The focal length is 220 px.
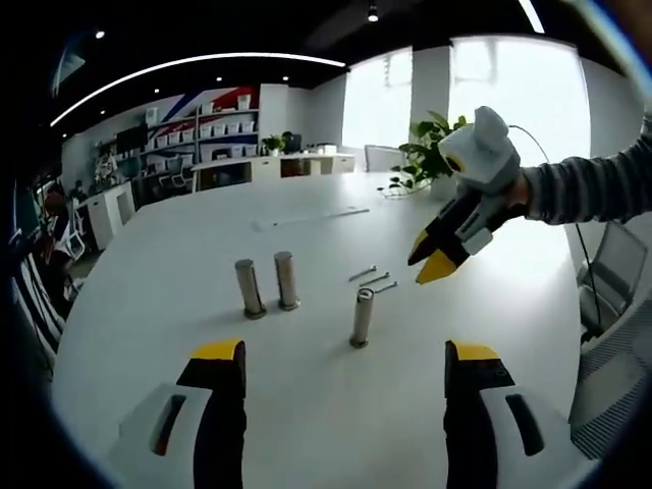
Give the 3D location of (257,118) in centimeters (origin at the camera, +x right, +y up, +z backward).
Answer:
(-193.9, 305.6, -413.0)

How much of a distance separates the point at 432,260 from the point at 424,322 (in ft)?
0.23

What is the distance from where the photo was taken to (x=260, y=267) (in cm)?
30.7

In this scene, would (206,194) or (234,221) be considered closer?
(234,221)

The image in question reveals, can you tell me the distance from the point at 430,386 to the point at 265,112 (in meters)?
5.61

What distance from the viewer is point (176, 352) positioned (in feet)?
0.50

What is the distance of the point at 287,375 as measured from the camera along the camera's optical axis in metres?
0.16

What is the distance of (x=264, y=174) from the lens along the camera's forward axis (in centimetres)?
257.2

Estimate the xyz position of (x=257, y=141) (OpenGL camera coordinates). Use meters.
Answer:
(-1.909, 2.493, -4.285)

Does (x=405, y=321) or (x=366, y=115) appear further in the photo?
(x=366, y=115)

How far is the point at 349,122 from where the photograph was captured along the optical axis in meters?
3.76

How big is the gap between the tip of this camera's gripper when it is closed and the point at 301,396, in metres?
0.07

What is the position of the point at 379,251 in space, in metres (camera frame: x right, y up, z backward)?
(0.068, -0.003, -0.370)

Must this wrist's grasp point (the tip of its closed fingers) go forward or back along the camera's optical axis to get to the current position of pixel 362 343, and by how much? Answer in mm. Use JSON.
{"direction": "forward", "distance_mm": 77}

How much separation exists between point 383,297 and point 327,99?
5.26m

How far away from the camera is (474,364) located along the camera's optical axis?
7.6cm

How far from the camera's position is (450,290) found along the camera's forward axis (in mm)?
275

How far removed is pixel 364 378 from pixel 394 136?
3.48 meters

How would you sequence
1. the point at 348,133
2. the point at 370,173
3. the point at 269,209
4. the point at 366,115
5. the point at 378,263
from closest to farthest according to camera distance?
the point at 378,263
the point at 269,209
the point at 370,173
the point at 366,115
the point at 348,133

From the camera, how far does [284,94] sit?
4245mm

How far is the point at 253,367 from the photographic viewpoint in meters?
0.16

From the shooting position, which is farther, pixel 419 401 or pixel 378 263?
pixel 378 263

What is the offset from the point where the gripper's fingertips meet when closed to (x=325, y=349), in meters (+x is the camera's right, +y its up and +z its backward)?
(-0.017, -0.037, -0.073)

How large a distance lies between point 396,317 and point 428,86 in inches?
120.11

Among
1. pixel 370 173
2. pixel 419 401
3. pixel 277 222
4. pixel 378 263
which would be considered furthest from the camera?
pixel 370 173

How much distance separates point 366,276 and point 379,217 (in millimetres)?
263

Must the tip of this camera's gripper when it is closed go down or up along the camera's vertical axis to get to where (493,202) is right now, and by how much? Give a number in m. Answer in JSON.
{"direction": "up", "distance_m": 0.105}
